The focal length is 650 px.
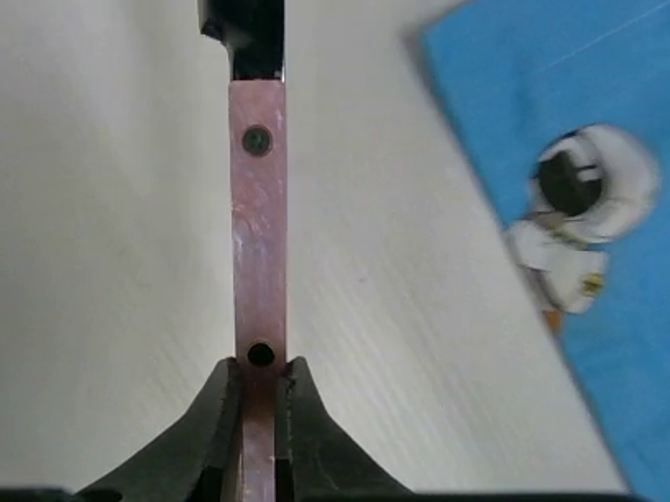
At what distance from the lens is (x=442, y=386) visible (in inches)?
8.29

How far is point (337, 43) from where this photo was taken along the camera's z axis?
0.194 metres

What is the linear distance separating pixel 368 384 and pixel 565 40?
0.391 ft

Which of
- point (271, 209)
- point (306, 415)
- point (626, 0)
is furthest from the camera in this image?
point (626, 0)

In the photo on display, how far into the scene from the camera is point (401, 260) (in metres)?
0.204

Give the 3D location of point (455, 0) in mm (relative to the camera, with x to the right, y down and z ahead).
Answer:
(35, -72, 194)

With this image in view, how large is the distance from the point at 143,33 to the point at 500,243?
125 mm

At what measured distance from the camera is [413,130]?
198mm

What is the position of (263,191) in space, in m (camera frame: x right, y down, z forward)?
(-0.015, -0.012, 0.132)

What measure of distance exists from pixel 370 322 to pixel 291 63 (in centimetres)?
8.3

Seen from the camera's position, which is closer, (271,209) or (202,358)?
(271,209)

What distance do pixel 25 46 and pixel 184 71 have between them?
4.9cm

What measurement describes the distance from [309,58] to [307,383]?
0.352ft

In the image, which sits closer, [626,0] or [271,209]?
[271,209]

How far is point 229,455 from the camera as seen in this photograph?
88 millimetres

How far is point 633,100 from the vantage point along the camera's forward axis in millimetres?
198

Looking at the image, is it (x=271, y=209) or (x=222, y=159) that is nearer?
(x=271, y=209)

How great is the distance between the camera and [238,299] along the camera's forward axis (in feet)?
0.445

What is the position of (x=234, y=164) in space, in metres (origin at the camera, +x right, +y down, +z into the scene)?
(-0.020, -0.017, 0.130)

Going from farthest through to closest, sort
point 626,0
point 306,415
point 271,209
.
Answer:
1. point 626,0
2. point 271,209
3. point 306,415

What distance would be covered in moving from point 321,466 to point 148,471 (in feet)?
0.074

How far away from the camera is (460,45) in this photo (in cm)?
19.5

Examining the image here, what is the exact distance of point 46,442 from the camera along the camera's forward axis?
0.692ft
